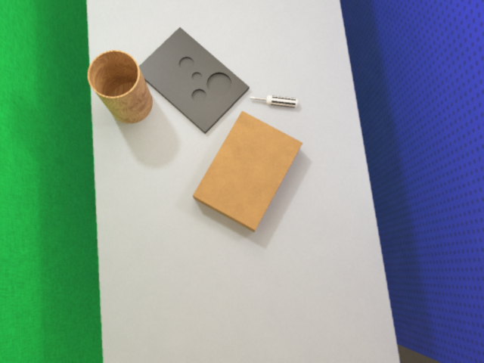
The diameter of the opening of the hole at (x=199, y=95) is 3.2 cm.
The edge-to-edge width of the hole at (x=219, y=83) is 5.4 cm.
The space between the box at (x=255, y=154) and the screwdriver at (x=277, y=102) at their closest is 4.4 cm.
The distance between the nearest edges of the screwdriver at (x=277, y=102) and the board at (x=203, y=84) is 1.6 cm.
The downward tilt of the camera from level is 78 degrees.
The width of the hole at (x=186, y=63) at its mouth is 3.4 cm.
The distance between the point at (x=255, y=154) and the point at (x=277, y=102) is 13.8 cm.
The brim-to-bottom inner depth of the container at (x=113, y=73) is 14.4 cm.
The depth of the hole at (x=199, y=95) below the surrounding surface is 0.8 cm.
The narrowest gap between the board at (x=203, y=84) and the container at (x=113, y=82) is 1.1 cm.
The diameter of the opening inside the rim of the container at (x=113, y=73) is 9.2 cm.
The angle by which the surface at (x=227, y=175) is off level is 0 degrees.
